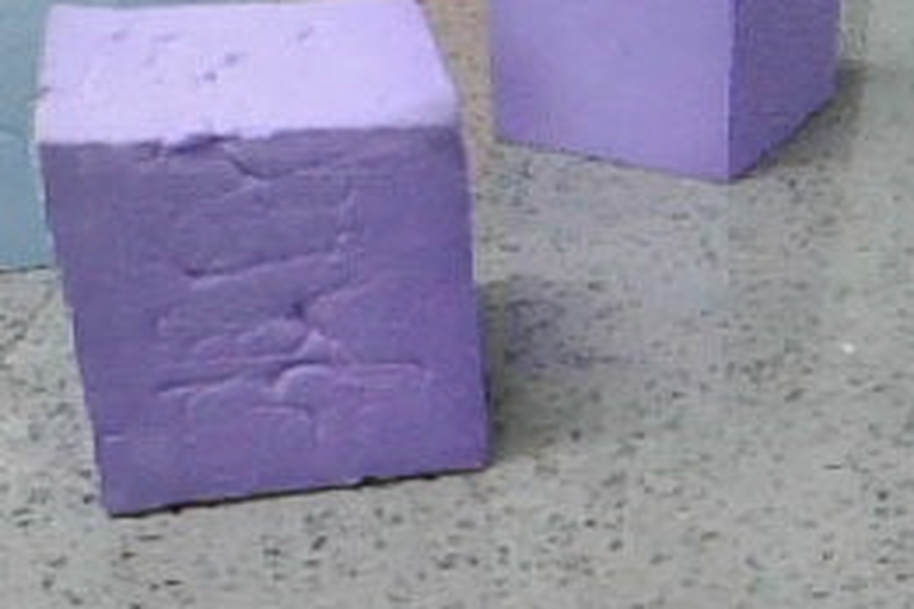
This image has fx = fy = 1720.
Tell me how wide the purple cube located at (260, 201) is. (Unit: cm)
6
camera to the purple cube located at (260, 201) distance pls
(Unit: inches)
10
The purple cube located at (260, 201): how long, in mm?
81
